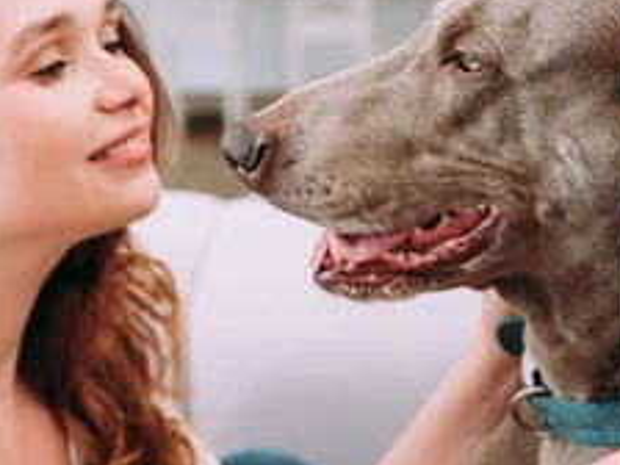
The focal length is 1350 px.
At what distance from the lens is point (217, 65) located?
7.04 metres

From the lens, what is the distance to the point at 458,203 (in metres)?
1.05

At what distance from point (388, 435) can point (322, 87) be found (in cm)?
62

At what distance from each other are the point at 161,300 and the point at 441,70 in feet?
1.75

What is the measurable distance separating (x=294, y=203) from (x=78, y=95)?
0.69 feet

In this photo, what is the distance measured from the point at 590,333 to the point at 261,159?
0.96 feet

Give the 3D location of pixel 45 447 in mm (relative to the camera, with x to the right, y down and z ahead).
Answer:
(-269, 218, 1359)

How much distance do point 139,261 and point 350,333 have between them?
29 centimetres

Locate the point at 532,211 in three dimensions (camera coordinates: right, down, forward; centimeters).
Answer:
(17, -2, 103)

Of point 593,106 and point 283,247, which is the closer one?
point 593,106

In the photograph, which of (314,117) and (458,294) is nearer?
(314,117)

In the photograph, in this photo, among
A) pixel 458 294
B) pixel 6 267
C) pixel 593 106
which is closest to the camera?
pixel 593 106

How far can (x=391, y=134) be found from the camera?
1058mm

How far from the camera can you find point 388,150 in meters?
1.05

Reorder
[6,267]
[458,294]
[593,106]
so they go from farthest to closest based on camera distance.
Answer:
[458,294]
[6,267]
[593,106]

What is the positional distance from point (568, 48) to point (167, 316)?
2.13ft

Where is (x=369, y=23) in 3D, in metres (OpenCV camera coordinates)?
(0.27, -0.95, 6.14)

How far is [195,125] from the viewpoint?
22.4 ft

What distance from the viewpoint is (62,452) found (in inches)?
54.1

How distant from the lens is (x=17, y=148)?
1098 mm

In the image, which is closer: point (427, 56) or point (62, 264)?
point (427, 56)

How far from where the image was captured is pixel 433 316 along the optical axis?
162cm

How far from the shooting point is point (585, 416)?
3.51 feet
